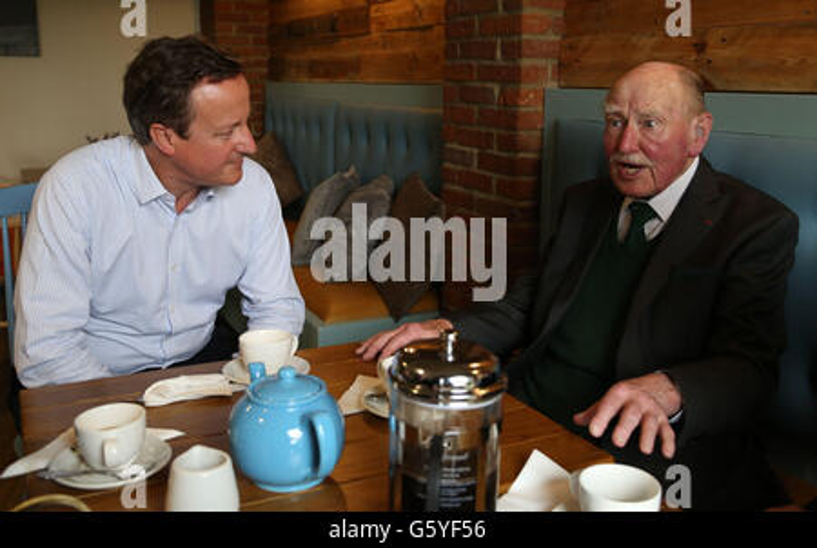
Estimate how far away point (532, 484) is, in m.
0.943
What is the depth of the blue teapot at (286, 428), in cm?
88.2
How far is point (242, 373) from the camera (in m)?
1.307
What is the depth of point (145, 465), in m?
0.975
